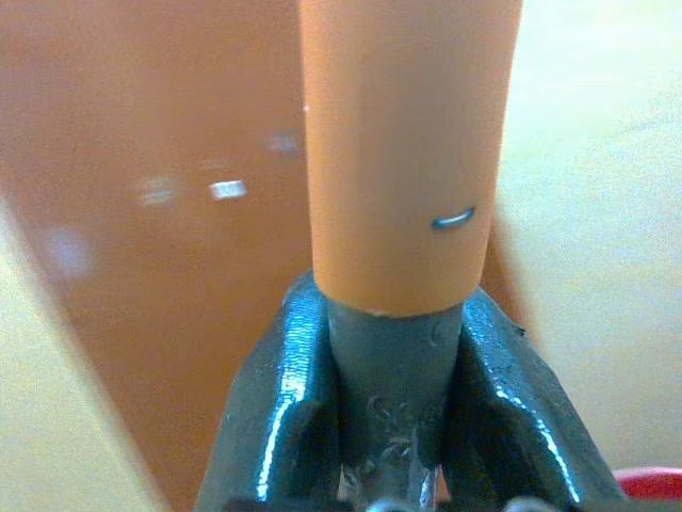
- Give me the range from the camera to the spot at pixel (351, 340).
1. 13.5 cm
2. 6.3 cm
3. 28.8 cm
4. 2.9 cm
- 2
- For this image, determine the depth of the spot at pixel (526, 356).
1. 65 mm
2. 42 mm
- 1
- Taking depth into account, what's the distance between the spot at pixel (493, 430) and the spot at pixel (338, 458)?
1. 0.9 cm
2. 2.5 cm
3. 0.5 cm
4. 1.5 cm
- 2
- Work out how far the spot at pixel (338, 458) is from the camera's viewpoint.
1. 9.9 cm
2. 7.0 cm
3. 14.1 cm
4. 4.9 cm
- 2
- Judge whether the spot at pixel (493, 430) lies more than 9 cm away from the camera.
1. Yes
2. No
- 2
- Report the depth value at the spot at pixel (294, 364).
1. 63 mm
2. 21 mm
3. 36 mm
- 1
